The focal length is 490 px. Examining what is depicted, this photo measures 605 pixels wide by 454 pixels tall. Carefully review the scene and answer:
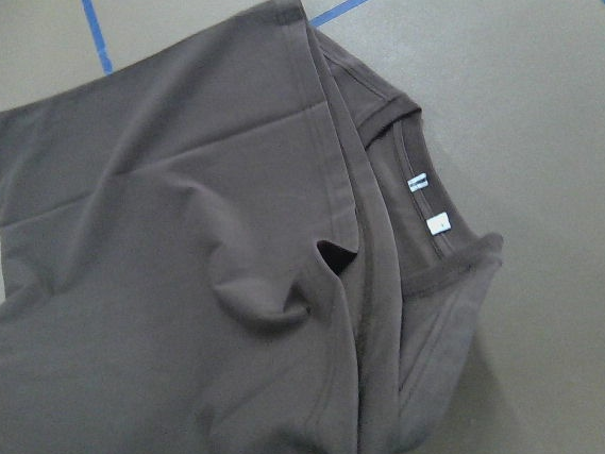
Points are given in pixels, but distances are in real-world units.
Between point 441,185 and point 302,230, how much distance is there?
0.339ft

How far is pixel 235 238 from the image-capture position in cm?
36.7

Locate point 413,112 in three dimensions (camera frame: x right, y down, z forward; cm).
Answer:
(8.3, -8.6, 36.6)

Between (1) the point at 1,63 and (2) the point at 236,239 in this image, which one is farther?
(1) the point at 1,63

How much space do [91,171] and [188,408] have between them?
0.218 metres

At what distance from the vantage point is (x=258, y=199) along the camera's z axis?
37.7 centimetres

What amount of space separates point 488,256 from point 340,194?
0.113m

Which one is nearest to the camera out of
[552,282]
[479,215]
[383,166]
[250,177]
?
[552,282]

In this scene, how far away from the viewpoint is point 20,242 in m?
0.420

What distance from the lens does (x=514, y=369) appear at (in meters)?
0.299

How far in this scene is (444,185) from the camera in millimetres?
345

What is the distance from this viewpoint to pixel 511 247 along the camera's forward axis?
1.056ft

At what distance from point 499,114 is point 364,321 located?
17.9 centimetres

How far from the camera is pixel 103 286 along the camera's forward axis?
379mm

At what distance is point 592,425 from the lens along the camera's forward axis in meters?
0.280

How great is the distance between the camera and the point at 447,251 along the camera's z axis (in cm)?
32.5

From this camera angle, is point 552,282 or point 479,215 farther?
point 479,215

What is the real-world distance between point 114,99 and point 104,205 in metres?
0.106

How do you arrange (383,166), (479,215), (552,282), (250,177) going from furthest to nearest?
(250,177), (383,166), (479,215), (552,282)

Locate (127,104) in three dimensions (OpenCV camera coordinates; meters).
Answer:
(-0.156, -0.109, 0.438)

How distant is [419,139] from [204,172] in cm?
17.0

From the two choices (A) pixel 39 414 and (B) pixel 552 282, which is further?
(A) pixel 39 414

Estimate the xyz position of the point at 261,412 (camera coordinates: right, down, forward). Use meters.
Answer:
(-0.027, 0.120, 0.318)
